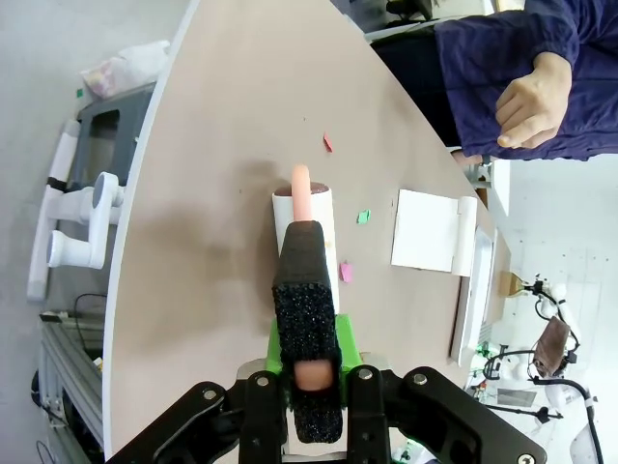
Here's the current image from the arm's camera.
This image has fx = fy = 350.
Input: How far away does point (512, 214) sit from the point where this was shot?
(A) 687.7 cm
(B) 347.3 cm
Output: B
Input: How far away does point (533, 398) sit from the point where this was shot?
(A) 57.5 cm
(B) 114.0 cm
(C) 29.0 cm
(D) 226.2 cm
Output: D
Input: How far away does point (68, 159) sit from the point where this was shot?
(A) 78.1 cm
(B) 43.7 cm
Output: A
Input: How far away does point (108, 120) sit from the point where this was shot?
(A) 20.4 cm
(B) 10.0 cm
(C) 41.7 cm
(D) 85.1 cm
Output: D
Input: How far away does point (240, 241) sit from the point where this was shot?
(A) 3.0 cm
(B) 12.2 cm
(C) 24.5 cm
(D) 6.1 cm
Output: C
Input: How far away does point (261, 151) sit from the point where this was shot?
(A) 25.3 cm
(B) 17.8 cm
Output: A
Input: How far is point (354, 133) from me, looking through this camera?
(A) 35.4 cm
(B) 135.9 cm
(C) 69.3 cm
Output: A
